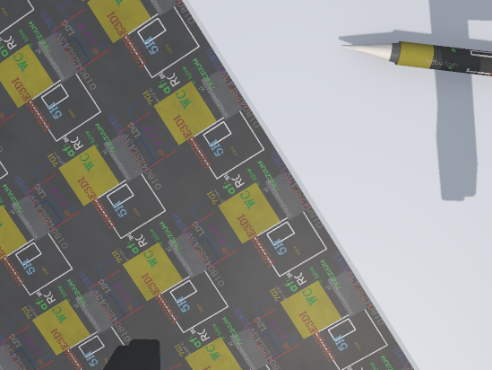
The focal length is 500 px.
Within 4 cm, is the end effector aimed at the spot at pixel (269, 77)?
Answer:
Nope.
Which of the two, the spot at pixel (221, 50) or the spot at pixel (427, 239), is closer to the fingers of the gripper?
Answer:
The spot at pixel (427, 239).
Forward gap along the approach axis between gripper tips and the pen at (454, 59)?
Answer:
Around 4.4 cm.
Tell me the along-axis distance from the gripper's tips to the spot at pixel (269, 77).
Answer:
Around 5.5 cm.
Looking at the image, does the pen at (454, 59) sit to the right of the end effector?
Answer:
Yep.
